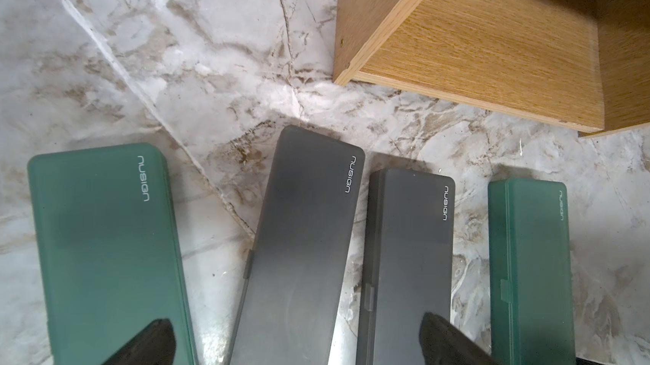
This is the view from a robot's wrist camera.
The off-center distance of the black case at pixel (409, 227) from the gripper centerline is 0.089 m to the right.
To be level with the black case at pixel (409, 227), the gripper must still advance 0.106 m.
Relative to the gripper's fingertips, the green case at pixel (100, 192) is positioned 0.118 m to the left, 0.015 m up and 0.073 m forward.
